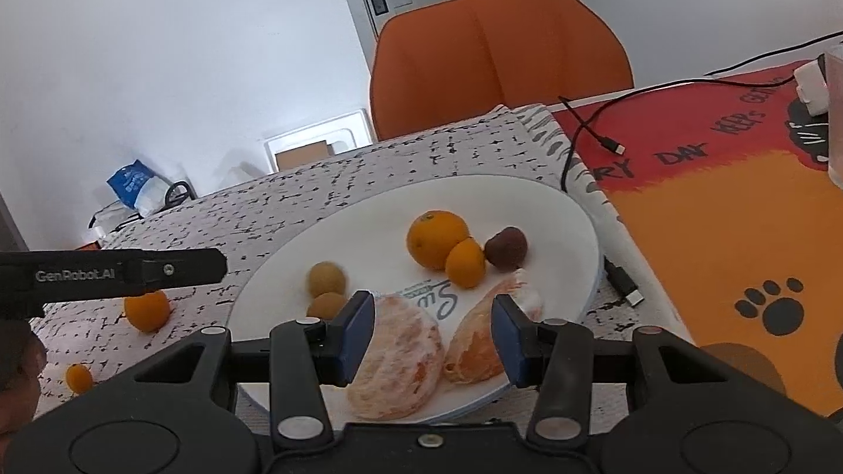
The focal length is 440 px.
### Which one is deeper in the image, the USB plug at 624,283 or the dark plum-like fruit at 506,247?
Options: the dark plum-like fruit | the USB plug
the dark plum-like fruit

### Is the small orange fruit at 465,263 small enough across to fit a 1 cm opening?
Options: Yes | No
No

### Looking at the picture, what's the actual width of the dark plum-like fruit at 506,247?
Options: 2.5 cm | 1.5 cm
2.5 cm

### How far apart are the tiny orange fruit at 79,378 and the white plate at 571,215 in real space, point to point?
Options: 281.4 cm | 72.5 cm | 142.9 cm | 36.8 cm
36.8 cm

### Along the viewing direction, how far away is the tiny orange fruit at 79,378?
Options: 12.0 cm | 87.4 cm | 23.3 cm | 45.1 cm
23.3 cm

